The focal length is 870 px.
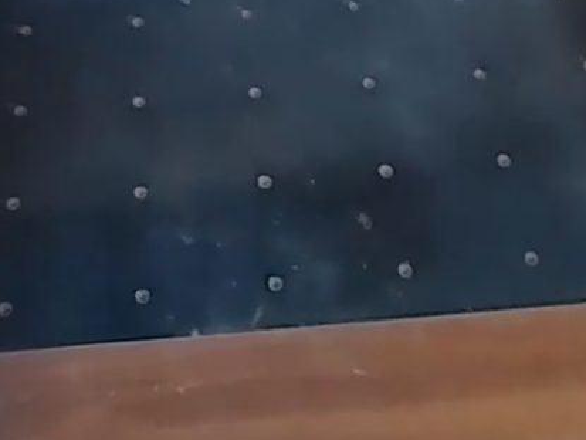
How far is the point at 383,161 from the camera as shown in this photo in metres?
0.60

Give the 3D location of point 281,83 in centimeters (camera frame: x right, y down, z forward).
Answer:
(-0.8, -10.0, 63.0)

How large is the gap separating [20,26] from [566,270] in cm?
43.2

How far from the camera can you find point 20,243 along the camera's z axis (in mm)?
569

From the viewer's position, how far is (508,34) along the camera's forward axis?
2.136ft

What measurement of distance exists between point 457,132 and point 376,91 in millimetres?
66

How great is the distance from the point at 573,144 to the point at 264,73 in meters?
0.23

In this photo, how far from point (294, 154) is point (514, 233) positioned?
15.7cm

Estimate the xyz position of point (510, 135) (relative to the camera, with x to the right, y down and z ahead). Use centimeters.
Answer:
(15.3, -6.0, 60.8)

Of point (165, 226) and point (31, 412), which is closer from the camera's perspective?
point (31, 412)

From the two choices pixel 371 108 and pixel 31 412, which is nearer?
pixel 31 412

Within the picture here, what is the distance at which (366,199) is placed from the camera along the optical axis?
0.58 m

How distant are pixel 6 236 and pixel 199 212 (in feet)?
0.41

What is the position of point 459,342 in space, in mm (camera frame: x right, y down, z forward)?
(88, 64, 462)

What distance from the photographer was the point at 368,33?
652 millimetres

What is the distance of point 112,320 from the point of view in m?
0.54

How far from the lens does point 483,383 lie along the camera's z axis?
45.1 centimetres

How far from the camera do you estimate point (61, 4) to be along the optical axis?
2.188ft

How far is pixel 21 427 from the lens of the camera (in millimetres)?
443

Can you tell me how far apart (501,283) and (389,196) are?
0.305ft
